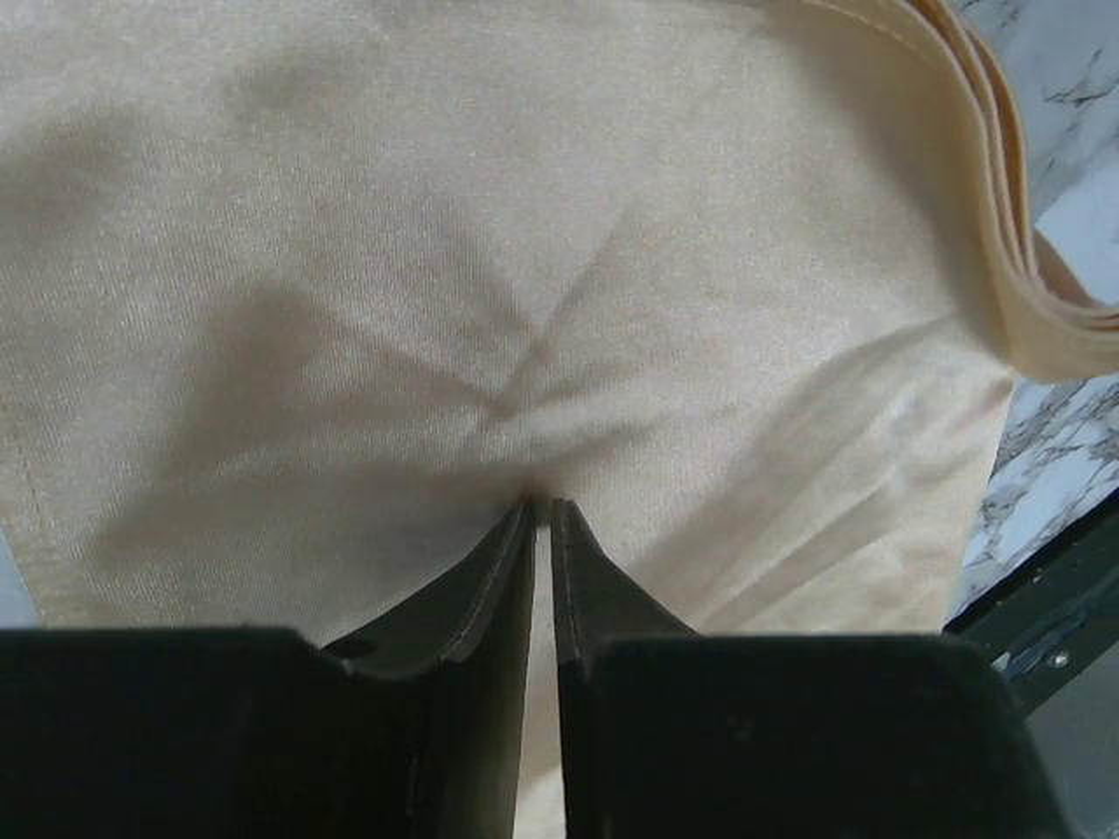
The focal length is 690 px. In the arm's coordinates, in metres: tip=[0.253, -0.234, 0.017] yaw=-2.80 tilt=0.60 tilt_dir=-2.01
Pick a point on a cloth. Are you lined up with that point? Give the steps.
Cloth: at (368, 271)
Where the gripper would land if lowered straight down: (534, 514)
Gap right in the image: about -0.028 m
Gap up in the image: about 0.056 m
Image right, in the arm's axes = (cos(yaw), sin(yaw)) = (cos(-2.80), sin(-2.80)) = (-0.942, -0.335)
Image up, in the arm's axes = (-sin(yaw), cos(yaw)) = (0.335, -0.942)
Move = gap right * image right + gap up * image up = -0.028 * (-0.942, -0.335) + 0.056 * (0.335, -0.942) = (0.045, -0.043) m
New position = tip + move = (0.253, -0.234) + (0.045, -0.043) = (0.298, -0.277) m
Length of the move = sqrt(0.045^2 + (-0.043)^2) = 0.062 m
Lined up (within 0.02 m)? 0.062 >= 0.02, so no
